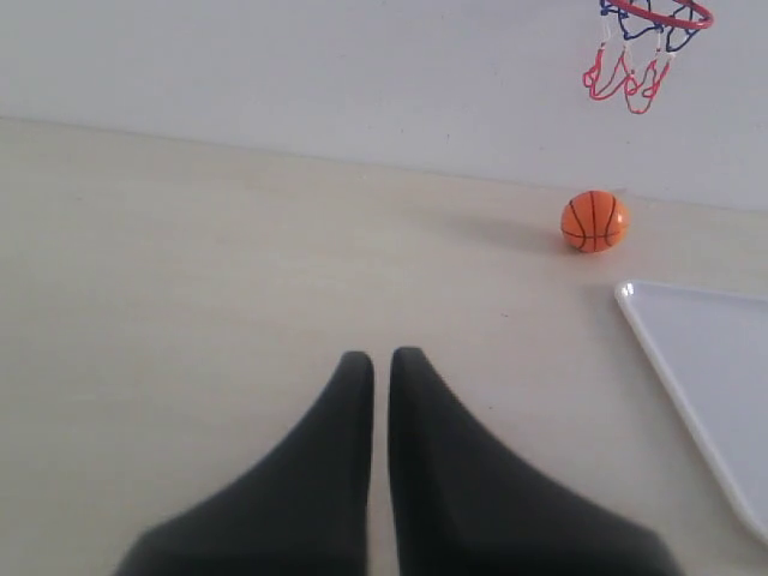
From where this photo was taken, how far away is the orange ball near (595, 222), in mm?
561

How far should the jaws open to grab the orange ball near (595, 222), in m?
0.062

